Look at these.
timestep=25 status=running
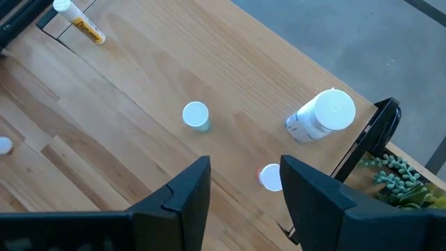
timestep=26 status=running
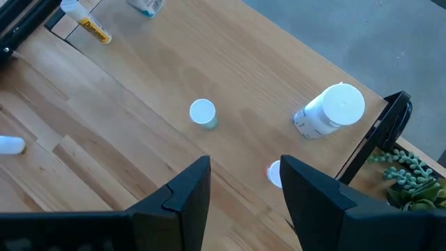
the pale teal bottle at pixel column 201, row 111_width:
28 mm
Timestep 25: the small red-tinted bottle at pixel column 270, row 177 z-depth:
220 mm
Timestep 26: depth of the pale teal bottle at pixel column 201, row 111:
230 mm
